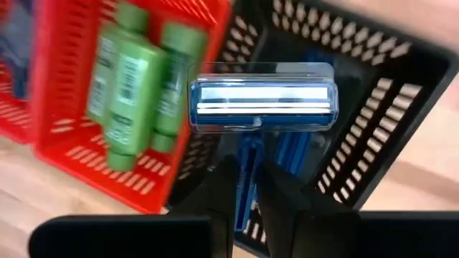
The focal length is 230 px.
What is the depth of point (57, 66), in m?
0.164
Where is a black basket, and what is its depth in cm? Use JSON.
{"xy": [400, 70], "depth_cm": 13.4}
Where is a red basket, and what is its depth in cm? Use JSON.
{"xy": [70, 146], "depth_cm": 19.1}
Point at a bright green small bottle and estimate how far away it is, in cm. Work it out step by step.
Position in the image: (140, 61)
Edges: (111, 102), (154, 109)
Span in the image = √((154 − 111)² + (109 − 102)²) = 44 px
Physical span ≈ 3.0 cm
Distance from the camera = focal length × physical span / span in the image = 230 × 3.0 / 44 = 15.7 cm
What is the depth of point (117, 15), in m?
0.168
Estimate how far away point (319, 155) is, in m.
0.181
